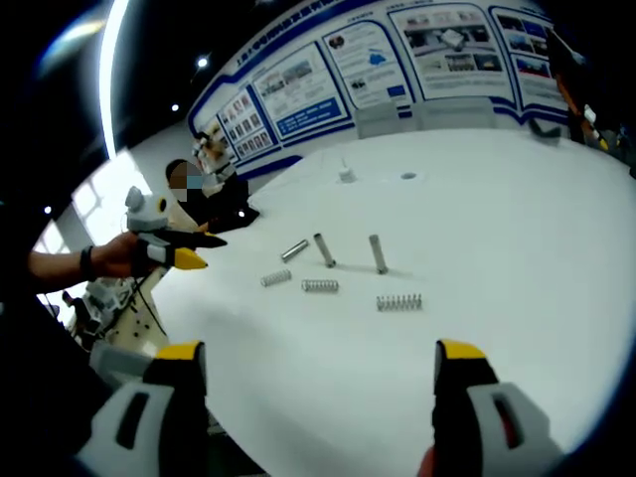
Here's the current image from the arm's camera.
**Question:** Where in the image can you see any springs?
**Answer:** column 320, row 286

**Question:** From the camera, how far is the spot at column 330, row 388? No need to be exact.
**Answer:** The camera is 7 inches from the spot at column 330, row 388.

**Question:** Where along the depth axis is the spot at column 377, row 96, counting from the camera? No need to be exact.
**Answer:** Estimated at 65 inches.

